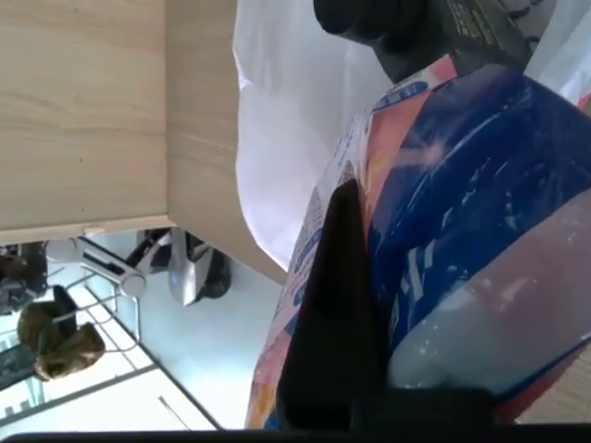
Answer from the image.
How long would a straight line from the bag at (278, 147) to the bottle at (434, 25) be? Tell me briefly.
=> Close to 15.6 centimetres.
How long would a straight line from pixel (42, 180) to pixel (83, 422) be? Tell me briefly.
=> Close to 250.2 centimetres.
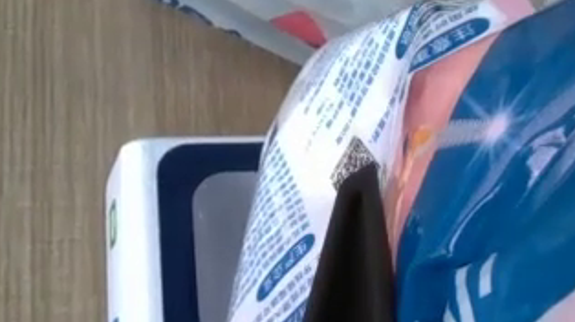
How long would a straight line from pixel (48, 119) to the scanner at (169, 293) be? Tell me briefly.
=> Close to 10.7 centimetres.
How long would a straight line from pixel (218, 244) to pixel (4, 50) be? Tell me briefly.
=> Close to 13.4 centimetres.
